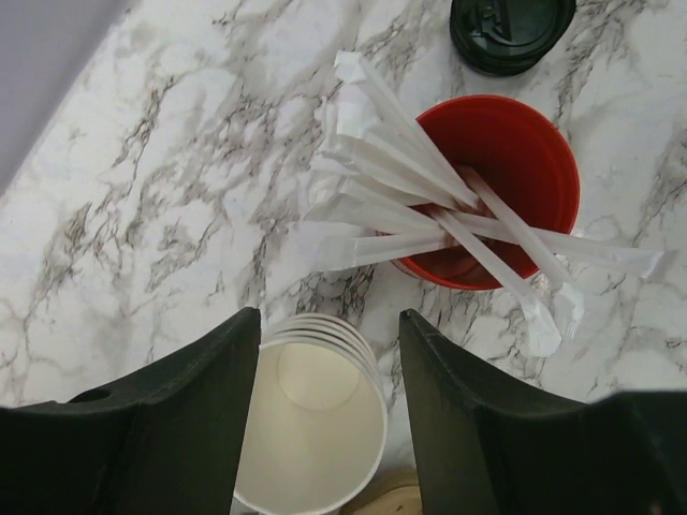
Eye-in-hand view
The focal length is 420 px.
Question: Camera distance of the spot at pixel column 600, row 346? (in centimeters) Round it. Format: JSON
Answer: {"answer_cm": 36}

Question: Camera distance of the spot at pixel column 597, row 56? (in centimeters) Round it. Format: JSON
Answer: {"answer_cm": 37}

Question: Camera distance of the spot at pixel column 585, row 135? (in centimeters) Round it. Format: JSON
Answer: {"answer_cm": 37}

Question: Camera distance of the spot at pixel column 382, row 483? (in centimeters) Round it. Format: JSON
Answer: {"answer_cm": 33}

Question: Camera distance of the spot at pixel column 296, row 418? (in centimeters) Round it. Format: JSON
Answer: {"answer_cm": 28}

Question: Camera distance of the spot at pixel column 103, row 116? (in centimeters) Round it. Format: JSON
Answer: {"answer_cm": 39}

